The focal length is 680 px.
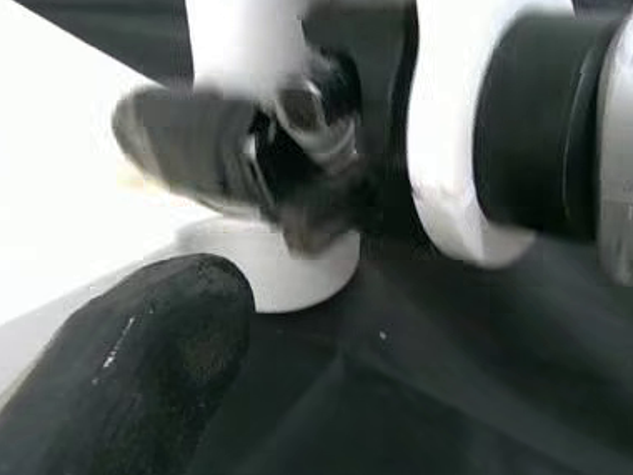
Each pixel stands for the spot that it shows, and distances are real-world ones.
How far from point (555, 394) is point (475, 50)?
0.109 m

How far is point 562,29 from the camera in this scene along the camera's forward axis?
108 mm

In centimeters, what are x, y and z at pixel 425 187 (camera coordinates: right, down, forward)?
(1.9, -0.9, 11.7)

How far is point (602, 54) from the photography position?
102mm

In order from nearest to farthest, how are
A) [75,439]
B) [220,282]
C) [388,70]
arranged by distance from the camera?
[75,439] → [220,282] → [388,70]

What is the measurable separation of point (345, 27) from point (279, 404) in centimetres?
10.1

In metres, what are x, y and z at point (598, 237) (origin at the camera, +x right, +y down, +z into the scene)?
(0.047, 0.000, 0.110)

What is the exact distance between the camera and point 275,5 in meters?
0.164

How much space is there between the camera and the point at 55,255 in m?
0.177

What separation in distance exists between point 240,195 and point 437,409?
0.081 metres

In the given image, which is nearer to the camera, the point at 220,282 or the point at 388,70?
the point at 220,282

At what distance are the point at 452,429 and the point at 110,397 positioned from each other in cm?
12.5

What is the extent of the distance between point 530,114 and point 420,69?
20 mm

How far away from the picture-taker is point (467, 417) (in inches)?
6.93

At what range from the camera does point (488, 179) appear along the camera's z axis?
114 millimetres

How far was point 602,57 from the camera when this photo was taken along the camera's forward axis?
0.102 metres

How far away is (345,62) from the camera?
12.6 centimetres

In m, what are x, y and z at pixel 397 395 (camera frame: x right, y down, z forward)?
(0.022, 0.043, 0.183)

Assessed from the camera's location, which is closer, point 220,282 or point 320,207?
point 220,282

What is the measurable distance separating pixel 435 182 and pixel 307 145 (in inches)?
1.07

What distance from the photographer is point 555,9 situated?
116mm

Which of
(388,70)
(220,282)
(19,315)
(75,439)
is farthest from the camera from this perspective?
(19,315)

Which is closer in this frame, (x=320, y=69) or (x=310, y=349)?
(x=320, y=69)
